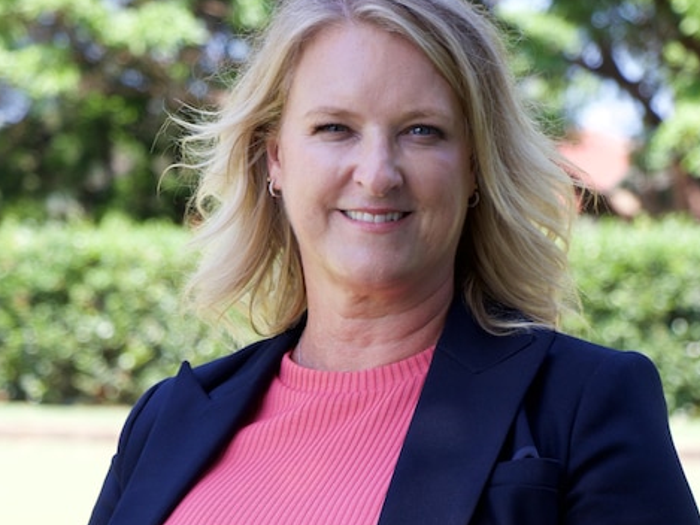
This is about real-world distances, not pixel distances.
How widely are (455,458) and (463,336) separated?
1.06 ft

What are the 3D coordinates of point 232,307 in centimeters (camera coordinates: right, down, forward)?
(-24, 9, 312)

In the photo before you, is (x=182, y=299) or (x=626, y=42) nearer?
(x=182, y=299)

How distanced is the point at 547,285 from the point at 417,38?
53cm

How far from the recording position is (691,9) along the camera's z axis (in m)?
17.5

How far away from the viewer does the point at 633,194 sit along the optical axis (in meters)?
26.4

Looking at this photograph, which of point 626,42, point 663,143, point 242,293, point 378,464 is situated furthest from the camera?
point 626,42

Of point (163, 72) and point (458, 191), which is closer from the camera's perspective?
point (458, 191)

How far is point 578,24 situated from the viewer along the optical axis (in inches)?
867

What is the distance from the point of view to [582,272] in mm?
15531

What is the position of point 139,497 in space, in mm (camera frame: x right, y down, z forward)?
(-356, 398, 2566)

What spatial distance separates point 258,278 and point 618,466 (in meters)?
1.09

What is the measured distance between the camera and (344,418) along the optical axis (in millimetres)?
2577

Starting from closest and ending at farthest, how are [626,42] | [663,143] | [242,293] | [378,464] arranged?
[378,464], [242,293], [663,143], [626,42]

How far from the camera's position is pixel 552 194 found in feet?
9.01

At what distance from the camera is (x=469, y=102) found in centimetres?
255

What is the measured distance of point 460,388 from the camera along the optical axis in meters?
2.42

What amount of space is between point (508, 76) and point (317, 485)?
2.55ft

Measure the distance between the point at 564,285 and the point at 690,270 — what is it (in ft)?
42.6

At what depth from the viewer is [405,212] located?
8.49 ft

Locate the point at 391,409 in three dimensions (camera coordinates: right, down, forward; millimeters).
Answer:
(70, 247, 2547)

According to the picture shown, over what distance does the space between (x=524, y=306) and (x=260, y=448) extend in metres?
0.53

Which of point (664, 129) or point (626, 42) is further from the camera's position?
point (626, 42)
